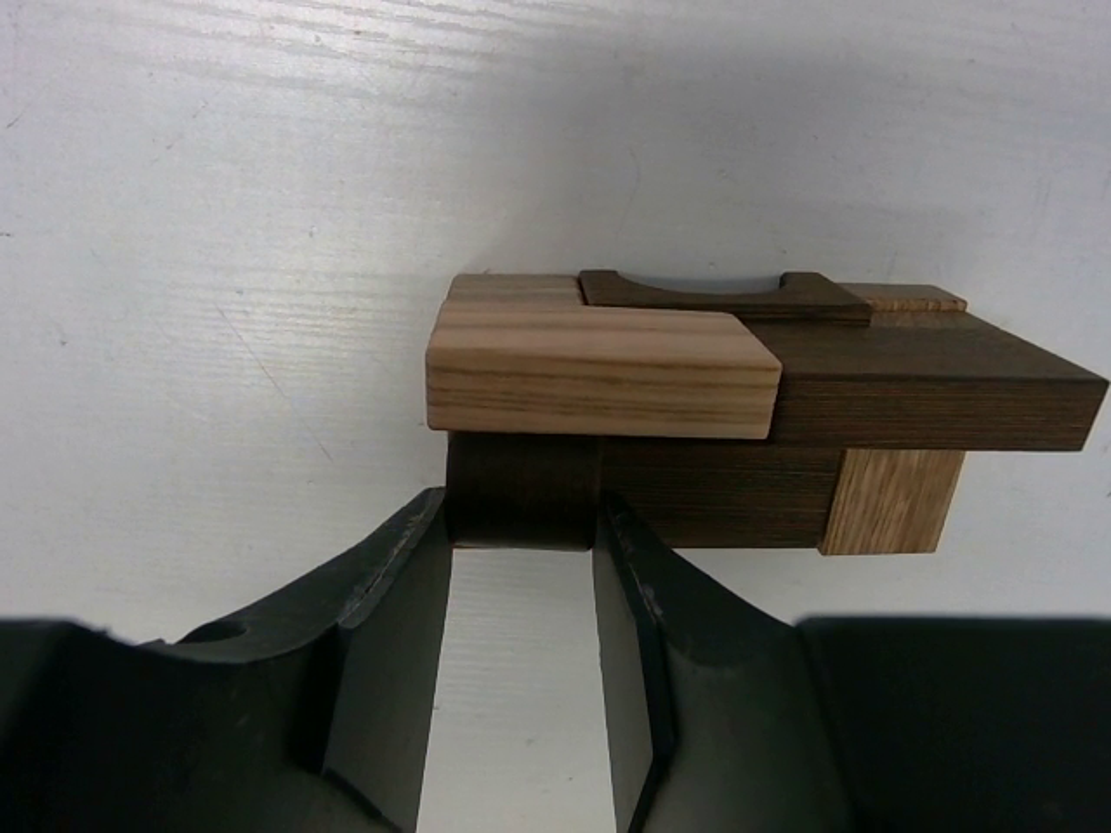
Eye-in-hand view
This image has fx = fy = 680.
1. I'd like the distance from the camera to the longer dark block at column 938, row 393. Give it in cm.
about 11.6cm
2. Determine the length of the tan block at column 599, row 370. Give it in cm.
about 5.8cm
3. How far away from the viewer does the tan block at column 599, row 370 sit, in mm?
about 110mm
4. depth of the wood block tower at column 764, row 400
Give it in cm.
about 11.4cm
